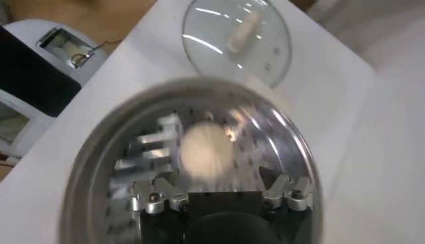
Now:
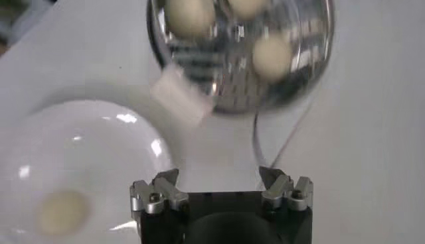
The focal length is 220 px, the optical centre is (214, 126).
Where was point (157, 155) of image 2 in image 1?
out of view
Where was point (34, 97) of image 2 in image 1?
out of view
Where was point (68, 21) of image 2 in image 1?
[24, 188]
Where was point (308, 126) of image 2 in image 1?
out of view
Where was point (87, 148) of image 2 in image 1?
out of view
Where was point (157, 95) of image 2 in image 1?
out of view
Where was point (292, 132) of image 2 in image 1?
out of view
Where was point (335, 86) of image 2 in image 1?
[348, 191]
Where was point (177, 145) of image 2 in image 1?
out of view
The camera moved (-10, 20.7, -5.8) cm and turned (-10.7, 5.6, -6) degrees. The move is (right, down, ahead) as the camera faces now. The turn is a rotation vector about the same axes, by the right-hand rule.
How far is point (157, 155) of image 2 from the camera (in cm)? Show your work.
In image 1: out of view, so can't triangulate
Depth ≈ 46.7 cm
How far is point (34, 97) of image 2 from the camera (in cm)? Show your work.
In image 1: out of view, so can't triangulate
Depth ≈ 40.5 cm
